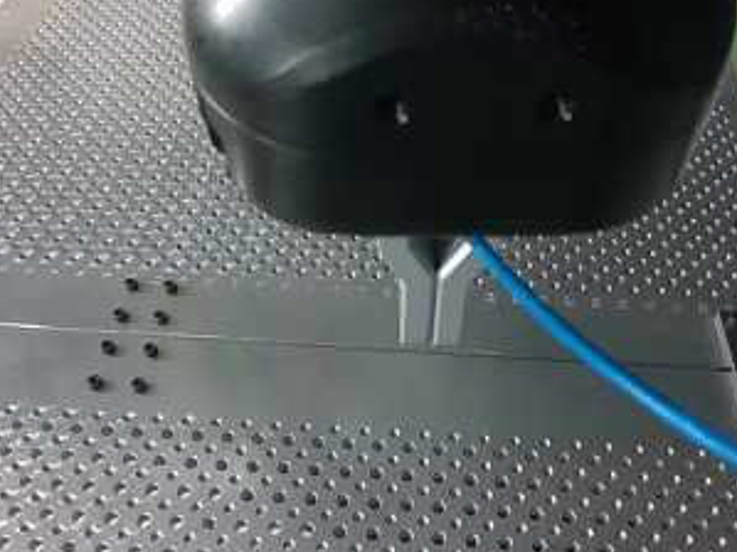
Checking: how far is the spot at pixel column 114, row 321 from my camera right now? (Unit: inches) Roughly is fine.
22 in or so.
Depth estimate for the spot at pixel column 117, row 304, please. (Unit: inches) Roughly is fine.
Maybe 22 in.
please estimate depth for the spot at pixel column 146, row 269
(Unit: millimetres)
About 591 mm from the camera.
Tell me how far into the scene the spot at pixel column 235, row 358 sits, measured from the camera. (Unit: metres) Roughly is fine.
The depth is 0.53 m.
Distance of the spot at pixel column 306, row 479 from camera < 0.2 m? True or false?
False
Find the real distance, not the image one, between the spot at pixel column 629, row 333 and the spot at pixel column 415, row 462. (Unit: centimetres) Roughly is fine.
19 cm or so.
